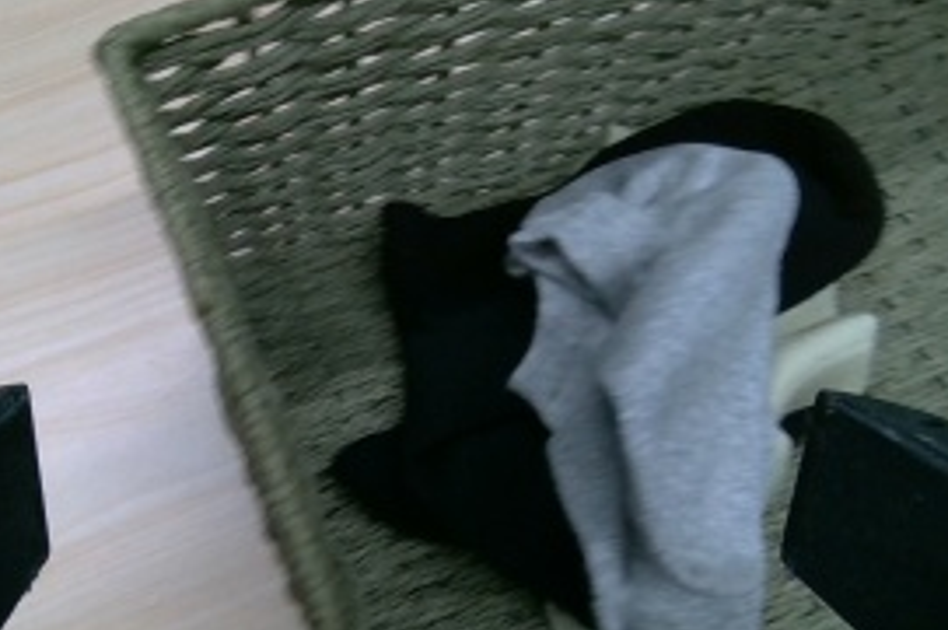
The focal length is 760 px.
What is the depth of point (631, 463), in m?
0.170
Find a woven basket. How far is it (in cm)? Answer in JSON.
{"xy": [316, 106], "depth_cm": 19.9}
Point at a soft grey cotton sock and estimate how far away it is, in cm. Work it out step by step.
Location: (648, 246)
Endpoints: (536, 410), (769, 430)
Apparent span = √((769 − 536)² + (430 − 410)²) = 234 px
Actual span ≈ 6.1 cm
Depth = focal length × actual span ÷ apparent span = 760 × 6.1 ÷ 234 = 19.8 cm
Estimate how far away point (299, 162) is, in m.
0.215
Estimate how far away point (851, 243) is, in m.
0.223
